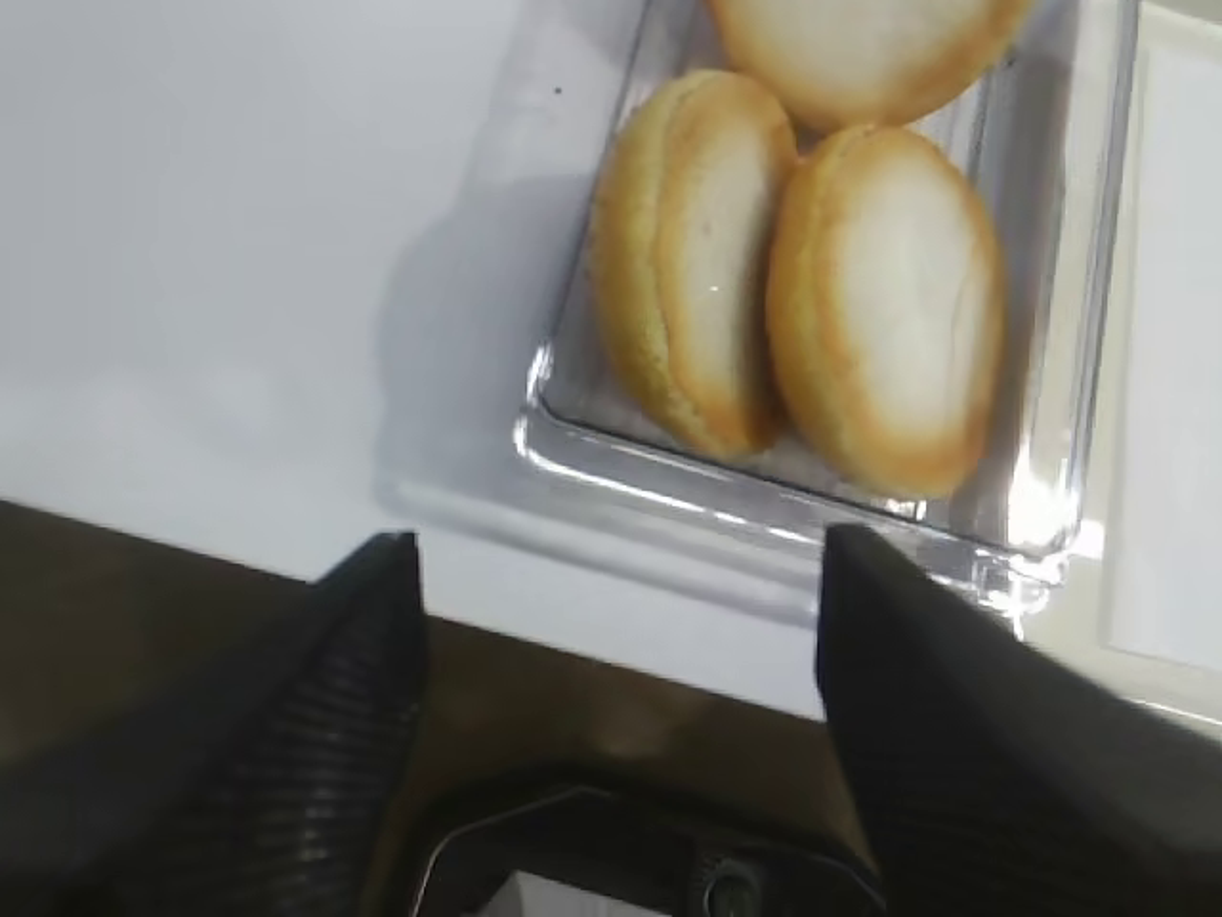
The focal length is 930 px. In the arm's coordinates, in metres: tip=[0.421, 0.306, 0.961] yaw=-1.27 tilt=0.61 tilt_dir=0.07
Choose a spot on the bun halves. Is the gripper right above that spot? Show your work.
Bun halves: at (800, 287)
Spot straight below the gripper: (532, 627)
Offset right in the image ≈ 0.053 m
Offset up in the image ≈ 0.075 m
Image right, in the arm's axes = (cos(yaw), sin(yaw)) = (cos(-1.27), sin(-1.27)) = (0.296, -0.955)
Image up, in the arm's axes = (-sin(yaw), cos(yaw)) = (0.955, 0.296)
Move = offset right × image right + offset up × image up = 0.053 × (0.296, -0.955) + 0.075 × (0.955, 0.296) = (0.087, -0.028) m
Goal = tip + move = (0.421, 0.306) + (0.087, -0.028) = (0.508, 0.278) m
Distance to move = √(0.087² + (-0.028)²) = 0.091 m
Lined up (within 0.02 m)? 0.091 ≥ 0.02, so no
